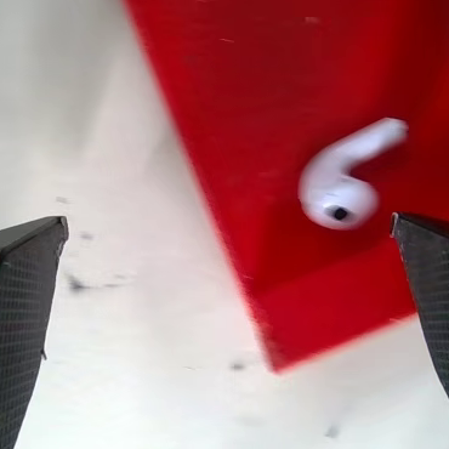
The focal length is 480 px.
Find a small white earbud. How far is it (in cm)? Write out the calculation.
Position in the image: (337, 200)
Edges: (324, 226), (365, 128)
Span in the image = √((365 - 324)² + (226 - 128)²) = 106 px
True span ≈ 3.2 cm
Depth = focal length × true span / span in the image = 480 × 3.2 / 106 = 14.5 cm
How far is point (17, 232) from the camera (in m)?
0.088
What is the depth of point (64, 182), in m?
0.147
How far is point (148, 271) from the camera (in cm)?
15.1
